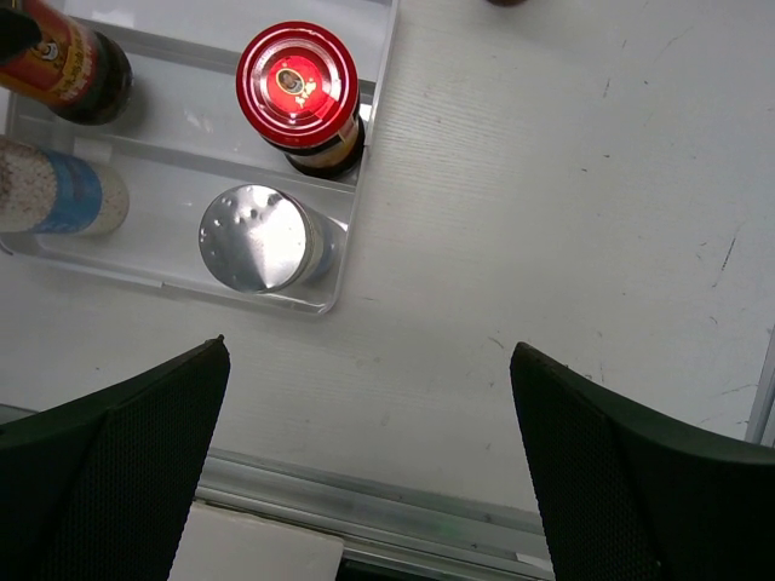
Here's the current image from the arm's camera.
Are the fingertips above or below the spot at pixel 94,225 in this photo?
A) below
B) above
A)
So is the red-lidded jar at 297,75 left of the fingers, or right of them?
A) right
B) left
B)
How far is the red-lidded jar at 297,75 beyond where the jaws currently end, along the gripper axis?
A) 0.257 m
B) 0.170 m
B)
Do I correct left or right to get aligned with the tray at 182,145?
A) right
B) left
B)
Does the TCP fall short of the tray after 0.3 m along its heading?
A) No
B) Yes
A)
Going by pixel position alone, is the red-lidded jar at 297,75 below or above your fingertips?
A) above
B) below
A)
